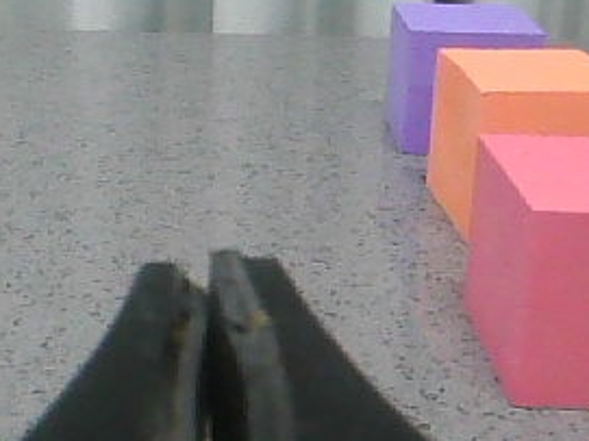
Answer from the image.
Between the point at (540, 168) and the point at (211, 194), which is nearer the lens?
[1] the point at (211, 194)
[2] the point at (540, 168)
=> 2
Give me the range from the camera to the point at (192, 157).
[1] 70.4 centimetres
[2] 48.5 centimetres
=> 2
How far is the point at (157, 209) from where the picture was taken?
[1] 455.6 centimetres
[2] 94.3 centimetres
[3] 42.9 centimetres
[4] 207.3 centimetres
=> 3
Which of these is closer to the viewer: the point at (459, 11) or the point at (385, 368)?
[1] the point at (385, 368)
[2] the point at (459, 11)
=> 1
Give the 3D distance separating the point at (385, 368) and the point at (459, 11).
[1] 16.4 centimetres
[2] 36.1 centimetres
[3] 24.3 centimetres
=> 3
